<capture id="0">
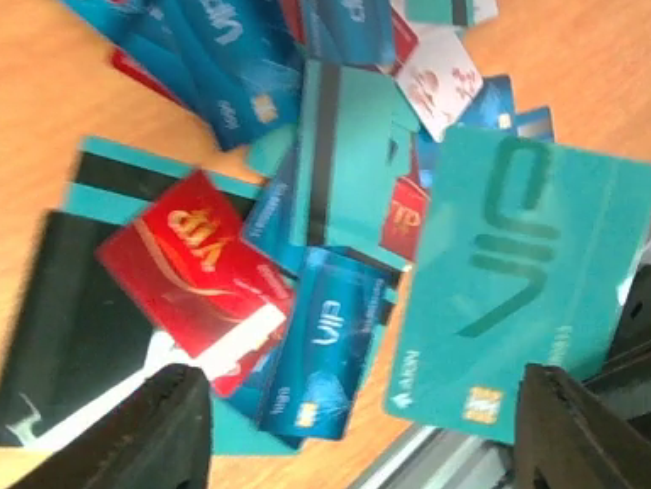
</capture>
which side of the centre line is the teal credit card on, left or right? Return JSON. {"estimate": "right"}
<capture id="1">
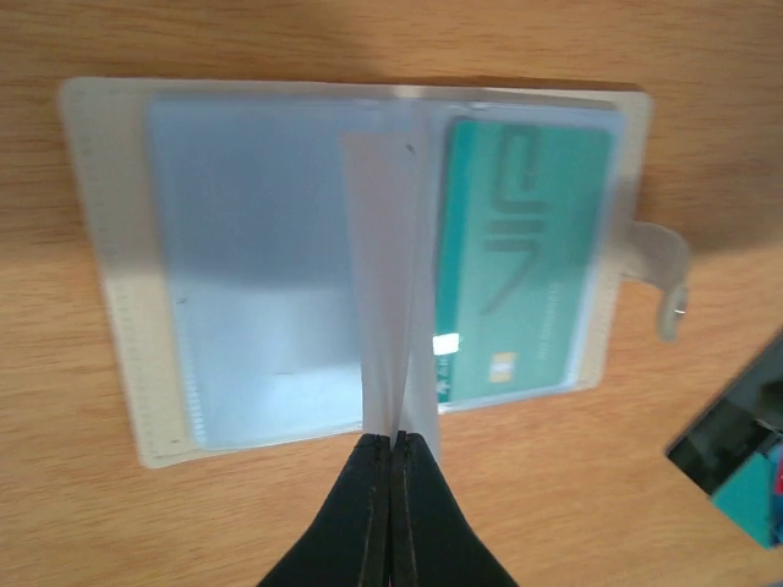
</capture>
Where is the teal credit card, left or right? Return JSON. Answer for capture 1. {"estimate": "right"}
